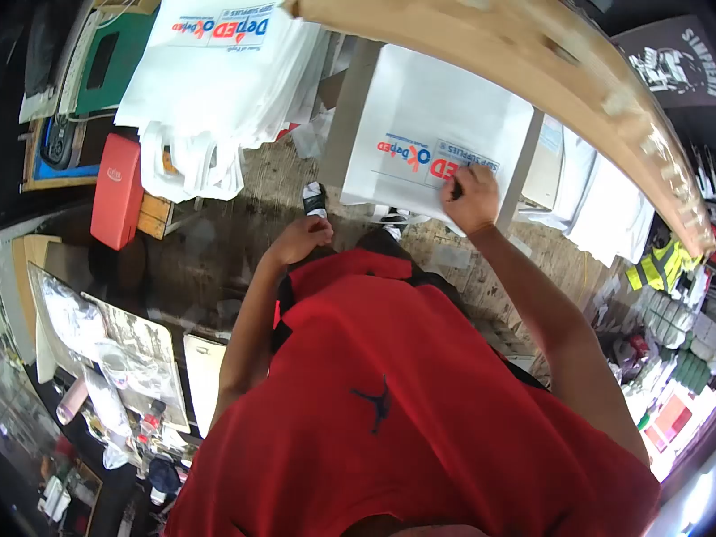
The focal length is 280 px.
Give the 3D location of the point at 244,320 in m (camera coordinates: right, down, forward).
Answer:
(-0.181, 0.083, 0.410)

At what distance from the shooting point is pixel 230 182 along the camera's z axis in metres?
0.461

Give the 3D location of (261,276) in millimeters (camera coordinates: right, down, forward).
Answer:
(-155, 14, 428)

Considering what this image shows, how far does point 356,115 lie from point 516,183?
0.320 meters

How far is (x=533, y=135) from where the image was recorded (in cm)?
39.8

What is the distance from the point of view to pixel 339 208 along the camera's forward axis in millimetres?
1320

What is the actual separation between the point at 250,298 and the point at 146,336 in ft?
1.674

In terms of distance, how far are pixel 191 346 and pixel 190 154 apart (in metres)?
0.509

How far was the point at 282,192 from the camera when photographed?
4.117ft

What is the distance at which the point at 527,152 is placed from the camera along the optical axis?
414mm

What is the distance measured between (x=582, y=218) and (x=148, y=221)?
152.2 centimetres

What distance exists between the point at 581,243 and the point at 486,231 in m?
0.564

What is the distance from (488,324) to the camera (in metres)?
1.576

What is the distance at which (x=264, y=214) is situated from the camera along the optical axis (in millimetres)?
1280

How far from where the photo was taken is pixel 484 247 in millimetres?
415

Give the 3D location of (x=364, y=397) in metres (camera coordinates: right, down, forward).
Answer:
(0.006, 0.111, 0.221)

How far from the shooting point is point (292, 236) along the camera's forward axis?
45.4cm

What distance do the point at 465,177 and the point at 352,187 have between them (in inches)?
7.35
